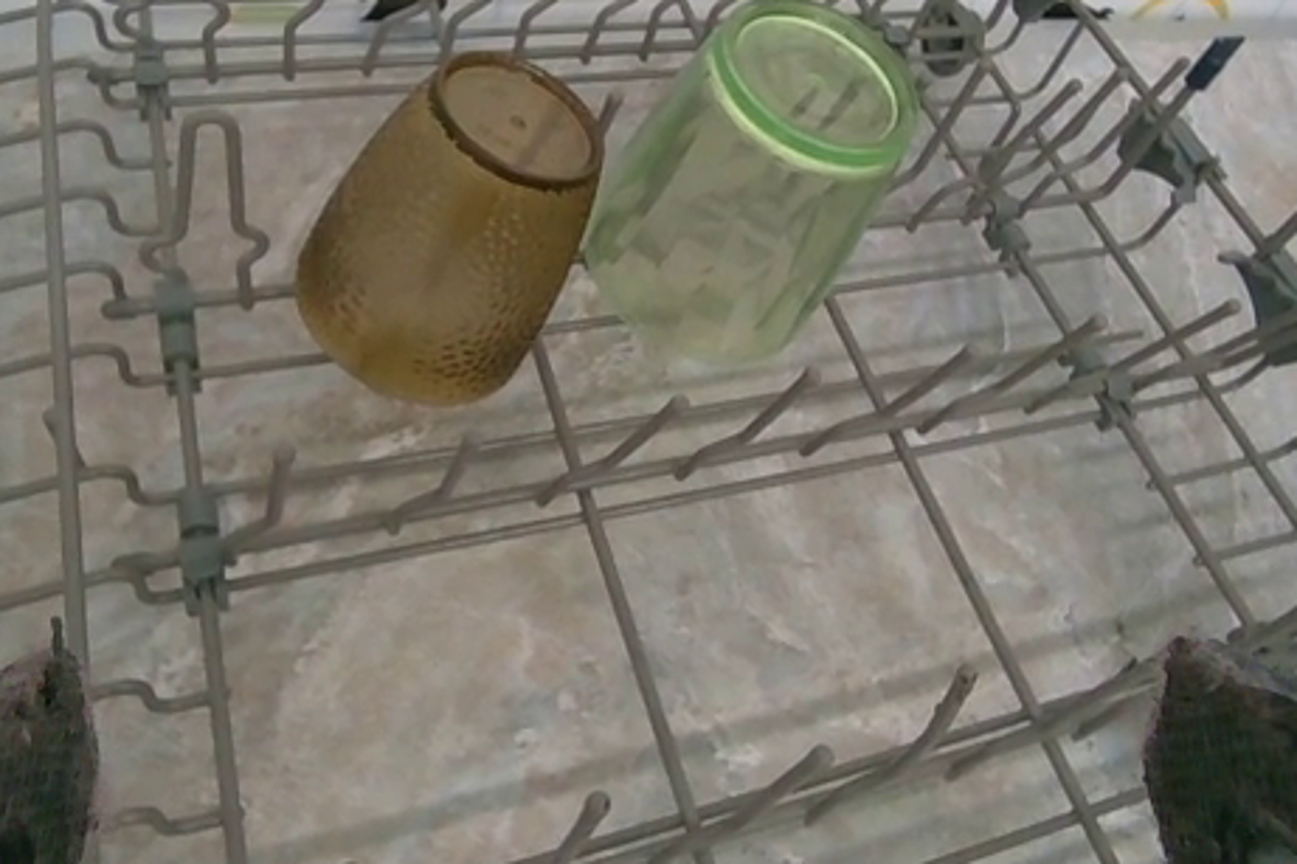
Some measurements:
Give me a length estimate for the amber cup at (x=451, y=229). In mm, please. Number only.
Answer: 98
Width of the green cup at (x=749, y=175) greater than 100 mm? True or false?
Answer: False.
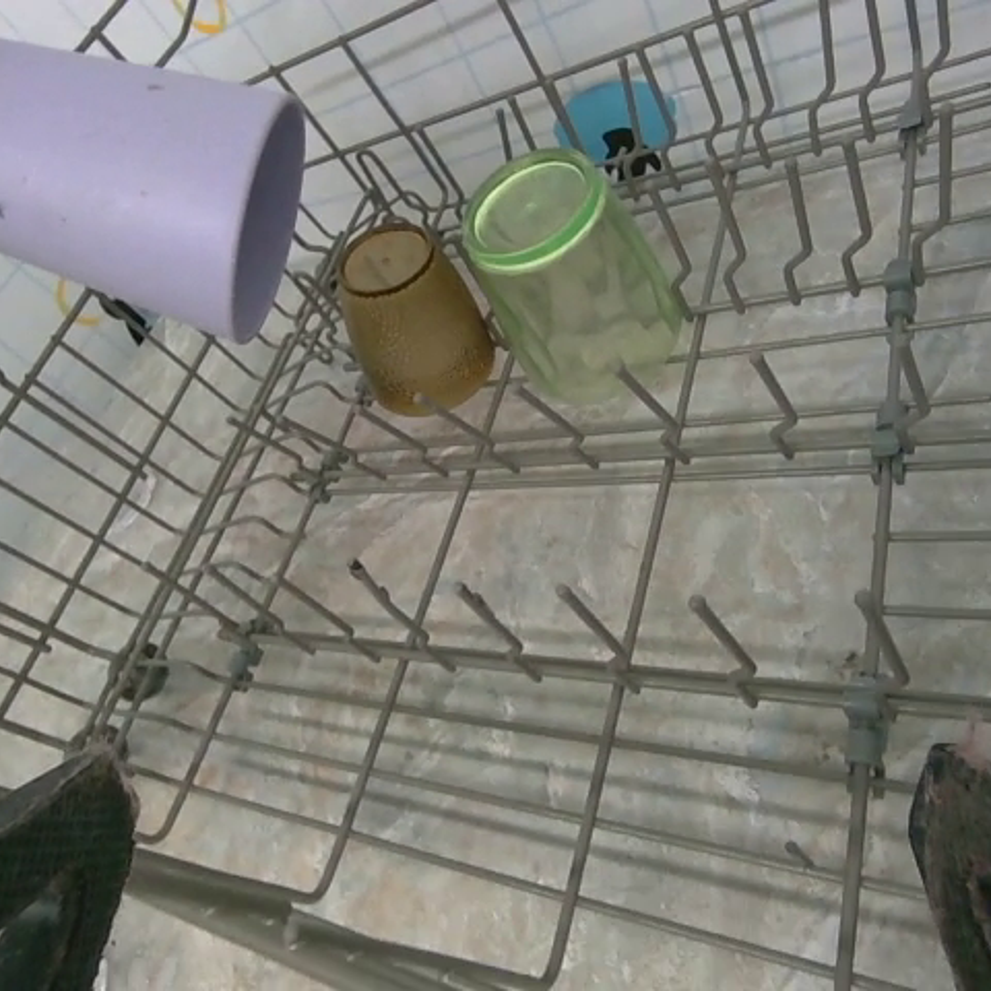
Give me a length estimate for the pale green cup at (x=572, y=271). In mm, please. Number only.
Answer: 103
Width of the pale green cup at (x=572, y=271) greater than 200 mm? True or false?
Answer: False.
